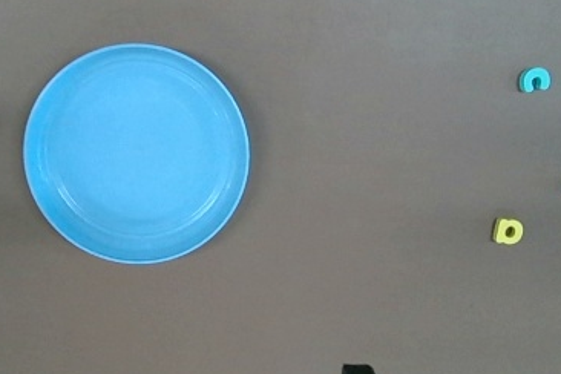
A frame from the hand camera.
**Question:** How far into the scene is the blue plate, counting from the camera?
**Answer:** about 540 mm

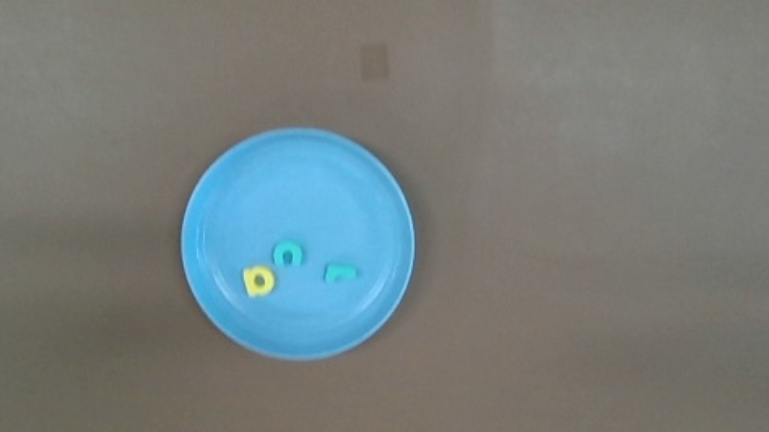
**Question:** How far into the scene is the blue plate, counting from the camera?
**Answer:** about 556 mm

